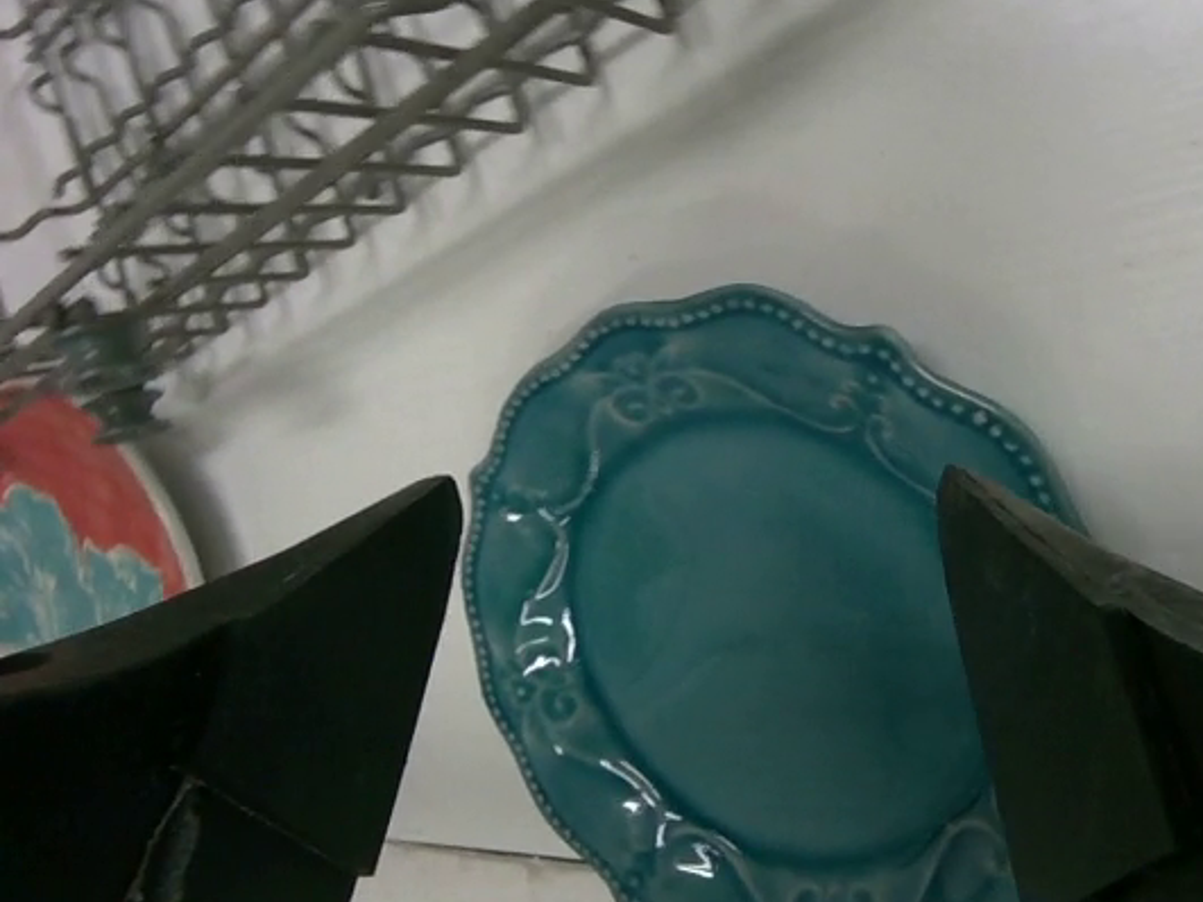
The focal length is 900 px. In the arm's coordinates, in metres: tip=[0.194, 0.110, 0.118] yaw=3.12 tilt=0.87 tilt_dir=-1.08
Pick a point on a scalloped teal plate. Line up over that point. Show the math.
Scalloped teal plate: pixel (728, 694)
Spot straight below the gripper: (868, 417)
Error right in the image ≈ -0.046 m
Error up in the image ≈ -0.088 m
Image right, in the arm's axes = (cos(yaw), sin(yaw)) = (cos(3.12), sin(3.12)) = (-1.000, 0.022)
Image up, in the arm's axes = (-sin(yaw), cos(yaw)) = (-0.022, -1.000)
Move = error right * image right + error up * image up = -0.046 * (-1.000, 0.022) + (-0.088) * (-0.022, -1.000) = (0.048, 0.087) m
Target = tip + move = (0.194, 0.110) + (0.048, 0.087) = (0.242, 0.197) m
Length of the move = sqrt(0.048^2 + 0.087^2) = 0.099 m
Lined up already (within 0.02 m)? 0.099 >= 0.02, so no
